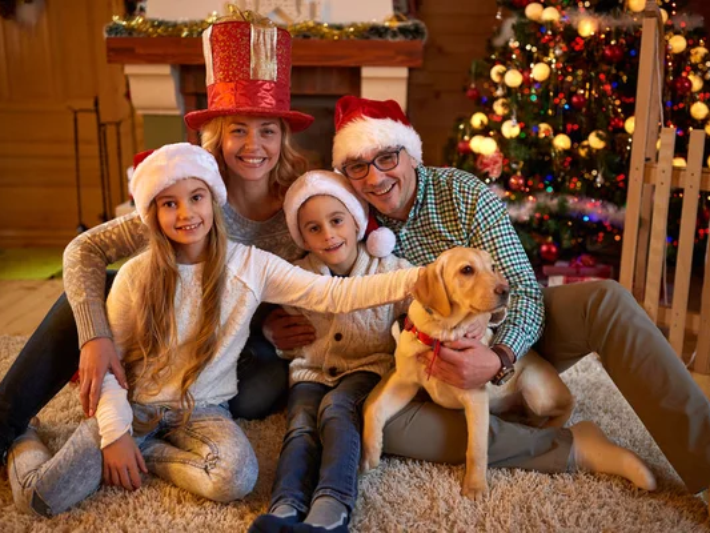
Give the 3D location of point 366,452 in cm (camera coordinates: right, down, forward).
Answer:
(3, 44, 165)

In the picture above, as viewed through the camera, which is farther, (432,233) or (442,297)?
(432,233)

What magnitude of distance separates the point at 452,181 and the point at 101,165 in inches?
125

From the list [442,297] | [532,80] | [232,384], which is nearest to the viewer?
[442,297]

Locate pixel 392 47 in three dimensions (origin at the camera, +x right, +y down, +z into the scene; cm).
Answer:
(18, -107, 336)

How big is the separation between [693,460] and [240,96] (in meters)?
1.43

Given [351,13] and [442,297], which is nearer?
[442,297]

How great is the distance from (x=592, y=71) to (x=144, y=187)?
7.91 feet

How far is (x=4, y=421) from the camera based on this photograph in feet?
5.42

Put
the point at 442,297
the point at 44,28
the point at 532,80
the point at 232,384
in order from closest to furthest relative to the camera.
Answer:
1. the point at 442,297
2. the point at 232,384
3. the point at 532,80
4. the point at 44,28

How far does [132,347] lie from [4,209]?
11.0 feet

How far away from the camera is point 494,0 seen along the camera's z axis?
403 centimetres

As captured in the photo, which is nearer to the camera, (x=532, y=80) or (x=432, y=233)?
(x=432, y=233)

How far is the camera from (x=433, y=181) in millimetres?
1897

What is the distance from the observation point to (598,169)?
3.23 metres

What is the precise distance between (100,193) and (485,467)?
11.9ft

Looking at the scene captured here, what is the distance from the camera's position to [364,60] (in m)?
3.39

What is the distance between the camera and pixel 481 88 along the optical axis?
13.2 ft

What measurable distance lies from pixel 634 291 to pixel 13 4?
3861mm

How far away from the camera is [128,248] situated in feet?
5.96

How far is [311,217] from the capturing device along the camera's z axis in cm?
178

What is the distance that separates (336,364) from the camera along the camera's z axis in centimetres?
184

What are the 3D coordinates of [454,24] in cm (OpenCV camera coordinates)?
(60, -144, 411)
